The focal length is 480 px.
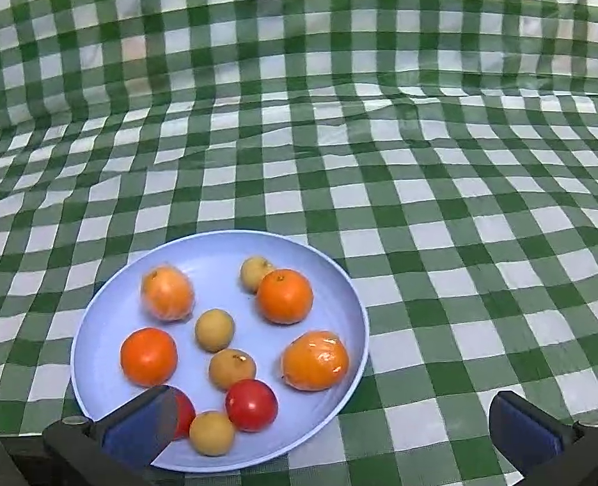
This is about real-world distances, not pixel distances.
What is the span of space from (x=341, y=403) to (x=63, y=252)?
310 mm

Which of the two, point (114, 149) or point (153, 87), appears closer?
point (114, 149)

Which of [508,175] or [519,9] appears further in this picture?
[519,9]

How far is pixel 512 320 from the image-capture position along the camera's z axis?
329mm

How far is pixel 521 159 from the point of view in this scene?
0.497m

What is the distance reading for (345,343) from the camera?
312 mm

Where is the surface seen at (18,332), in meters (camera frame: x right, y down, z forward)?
(-0.235, 0.069, 0.343)

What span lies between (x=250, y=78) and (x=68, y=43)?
26.5cm

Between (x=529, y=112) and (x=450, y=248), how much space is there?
303 millimetres

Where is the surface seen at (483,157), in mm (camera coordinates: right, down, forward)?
(203, -98, 499)

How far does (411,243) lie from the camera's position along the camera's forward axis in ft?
1.328

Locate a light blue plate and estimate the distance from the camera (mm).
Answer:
(332, 286), 342 mm

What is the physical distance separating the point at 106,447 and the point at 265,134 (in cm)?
47.4

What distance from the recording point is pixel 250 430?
0.260 metres

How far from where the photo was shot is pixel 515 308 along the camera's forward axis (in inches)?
13.28

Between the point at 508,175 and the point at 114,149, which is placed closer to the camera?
the point at 508,175

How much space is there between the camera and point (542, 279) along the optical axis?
358 mm

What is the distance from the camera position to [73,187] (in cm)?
49.3

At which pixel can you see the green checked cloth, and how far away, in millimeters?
(531, 203), 425 millimeters
